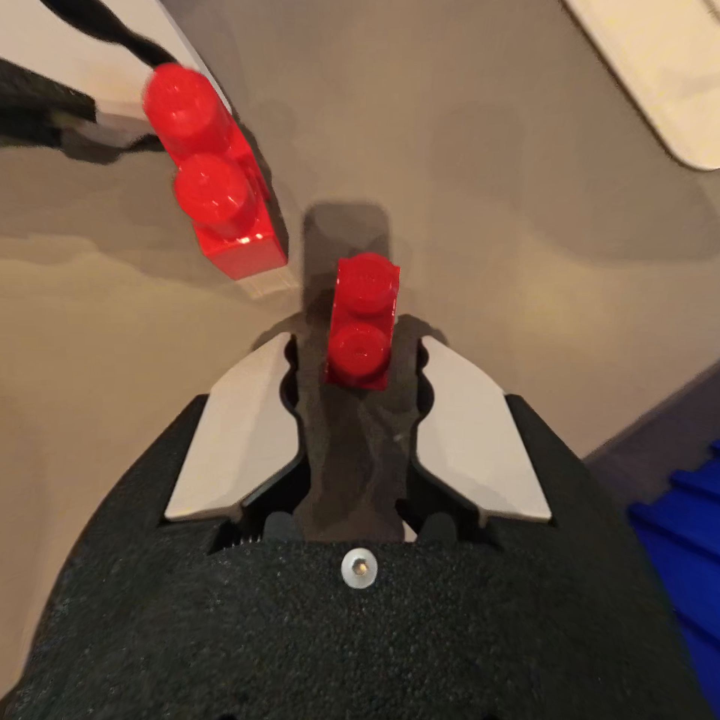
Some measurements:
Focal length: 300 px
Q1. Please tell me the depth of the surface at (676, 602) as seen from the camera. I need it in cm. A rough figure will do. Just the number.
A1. 13

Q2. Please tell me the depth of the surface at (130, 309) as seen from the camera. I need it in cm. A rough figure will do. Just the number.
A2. 16

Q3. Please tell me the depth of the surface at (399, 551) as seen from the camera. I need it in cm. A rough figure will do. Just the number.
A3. 5

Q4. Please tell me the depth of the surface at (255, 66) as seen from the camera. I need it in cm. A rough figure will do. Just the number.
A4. 17

